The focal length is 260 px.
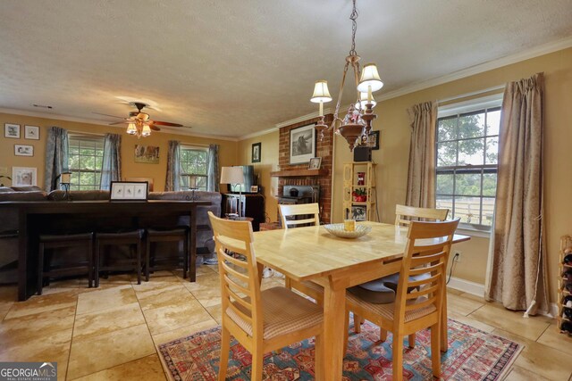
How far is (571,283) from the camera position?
194cm

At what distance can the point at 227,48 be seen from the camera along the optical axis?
241 centimetres

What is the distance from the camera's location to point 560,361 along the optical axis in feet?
5.39

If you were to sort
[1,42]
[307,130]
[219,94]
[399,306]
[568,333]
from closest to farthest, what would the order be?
[399,306]
[568,333]
[1,42]
[219,94]
[307,130]

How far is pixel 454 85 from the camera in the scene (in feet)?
9.39

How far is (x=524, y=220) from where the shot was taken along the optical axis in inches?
90.1

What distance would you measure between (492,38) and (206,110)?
152 inches

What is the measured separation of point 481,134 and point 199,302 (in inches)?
129

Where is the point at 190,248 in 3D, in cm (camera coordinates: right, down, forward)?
(-106, 65, 291)

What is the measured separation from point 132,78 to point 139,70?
0.32 m

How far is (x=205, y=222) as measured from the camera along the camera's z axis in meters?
3.46

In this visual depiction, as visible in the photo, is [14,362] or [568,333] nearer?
[14,362]

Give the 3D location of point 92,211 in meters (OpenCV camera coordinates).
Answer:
(-1.88, 0.20, 2.53)

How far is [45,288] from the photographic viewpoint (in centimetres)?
257

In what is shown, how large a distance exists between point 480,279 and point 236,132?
5436mm

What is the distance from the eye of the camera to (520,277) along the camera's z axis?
7.57ft

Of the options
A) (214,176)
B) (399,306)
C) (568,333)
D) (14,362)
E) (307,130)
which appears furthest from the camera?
(214,176)

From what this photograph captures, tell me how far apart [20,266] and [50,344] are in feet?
3.48

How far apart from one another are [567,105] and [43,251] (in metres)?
4.77

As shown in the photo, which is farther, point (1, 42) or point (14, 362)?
point (1, 42)

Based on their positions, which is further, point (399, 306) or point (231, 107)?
point (231, 107)

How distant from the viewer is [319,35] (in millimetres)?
2148

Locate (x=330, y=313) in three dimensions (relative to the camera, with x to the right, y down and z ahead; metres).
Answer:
(0.19, 0.54, 1.14)
